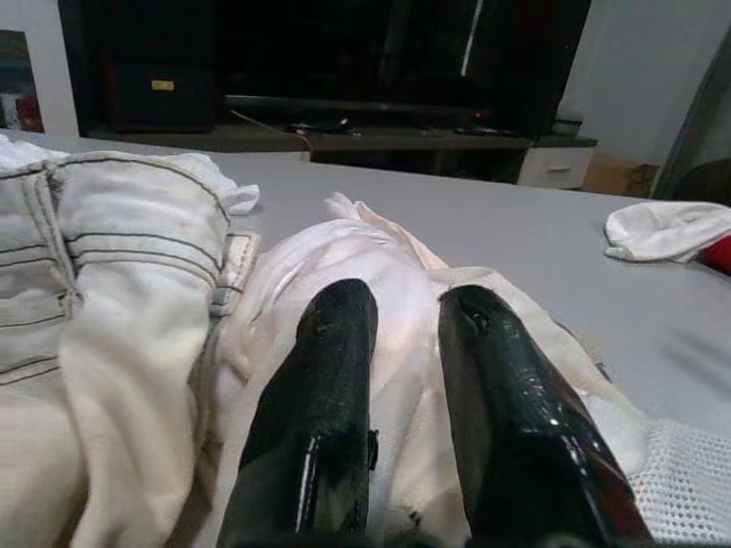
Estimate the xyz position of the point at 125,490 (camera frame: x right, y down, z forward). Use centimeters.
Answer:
(-6.6, 5.6, 12.1)

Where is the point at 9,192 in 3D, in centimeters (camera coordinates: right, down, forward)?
(-12.9, -2.9, 16.2)

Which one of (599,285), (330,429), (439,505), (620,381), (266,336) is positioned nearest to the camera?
(330,429)

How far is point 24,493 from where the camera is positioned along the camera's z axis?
10.6 centimetres

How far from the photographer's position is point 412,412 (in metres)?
0.107

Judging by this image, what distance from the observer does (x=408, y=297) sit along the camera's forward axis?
0.146 meters

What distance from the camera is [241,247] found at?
0.186 meters

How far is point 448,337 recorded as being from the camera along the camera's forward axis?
0.303 feet

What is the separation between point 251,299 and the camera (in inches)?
6.43

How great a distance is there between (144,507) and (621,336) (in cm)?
31.2

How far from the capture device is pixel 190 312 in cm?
15.1

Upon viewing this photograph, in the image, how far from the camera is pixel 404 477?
0.100m

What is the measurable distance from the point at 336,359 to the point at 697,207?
0.610 m

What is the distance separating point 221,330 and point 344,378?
0.105 m

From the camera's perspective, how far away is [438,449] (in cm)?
10.2

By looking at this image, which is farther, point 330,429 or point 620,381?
point 620,381

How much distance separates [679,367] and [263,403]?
0.316 m

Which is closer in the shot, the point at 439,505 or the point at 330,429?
the point at 330,429

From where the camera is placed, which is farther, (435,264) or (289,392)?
(435,264)

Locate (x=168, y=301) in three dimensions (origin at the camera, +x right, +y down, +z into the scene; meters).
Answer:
(-0.065, 0.008, 0.147)

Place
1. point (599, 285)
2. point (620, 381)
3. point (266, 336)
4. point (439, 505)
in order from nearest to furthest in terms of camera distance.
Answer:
point (439, 505), point (266, 336), point (620, 381), point (599, 285)

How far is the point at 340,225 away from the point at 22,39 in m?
1.132
